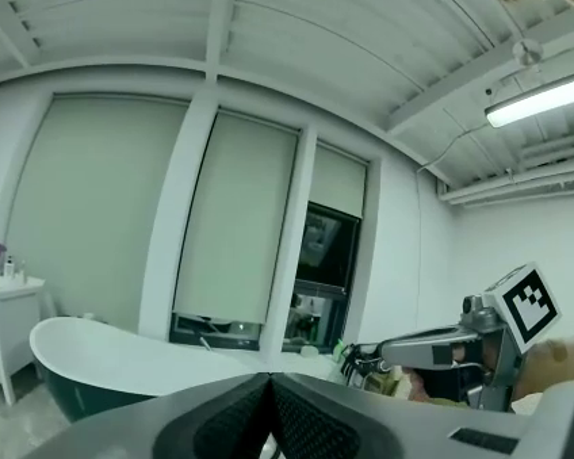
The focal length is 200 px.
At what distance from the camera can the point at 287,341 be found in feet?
5.779

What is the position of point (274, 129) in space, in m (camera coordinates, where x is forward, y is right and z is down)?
(1.911, -0.107, -0.949)

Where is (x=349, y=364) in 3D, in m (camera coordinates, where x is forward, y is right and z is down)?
(1.434, 0.553, 1.092)

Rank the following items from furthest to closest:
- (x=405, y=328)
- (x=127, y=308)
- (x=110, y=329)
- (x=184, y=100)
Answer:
(x=405, y=328)
(x=184, y=100)
(x=127, y=308)
(x=110, y=329)

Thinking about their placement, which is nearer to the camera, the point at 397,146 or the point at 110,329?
the point at 110,329

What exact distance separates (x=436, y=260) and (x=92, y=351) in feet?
10.849

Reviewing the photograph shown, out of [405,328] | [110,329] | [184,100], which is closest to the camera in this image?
[110,329]

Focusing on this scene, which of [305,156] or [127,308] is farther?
[305,156]

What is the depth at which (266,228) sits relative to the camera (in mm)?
1721

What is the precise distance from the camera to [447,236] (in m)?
2.337

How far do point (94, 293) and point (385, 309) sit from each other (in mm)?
2572

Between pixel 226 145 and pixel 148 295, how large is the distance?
1.369m

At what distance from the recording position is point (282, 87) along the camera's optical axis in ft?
5.304

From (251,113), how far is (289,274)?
147.5 centimetres

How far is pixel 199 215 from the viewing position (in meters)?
1.549

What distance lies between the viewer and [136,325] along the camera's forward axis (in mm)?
1214

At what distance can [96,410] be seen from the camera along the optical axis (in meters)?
0.413

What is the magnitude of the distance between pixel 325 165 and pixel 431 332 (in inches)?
78.28

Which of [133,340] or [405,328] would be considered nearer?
[133,340]

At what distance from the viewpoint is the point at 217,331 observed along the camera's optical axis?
5.000 feet

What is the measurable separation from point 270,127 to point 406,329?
2.452 metres

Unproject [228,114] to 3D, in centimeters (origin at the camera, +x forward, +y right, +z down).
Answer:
(177.1, -50.5, -106.5)

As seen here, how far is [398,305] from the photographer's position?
187.8 cm
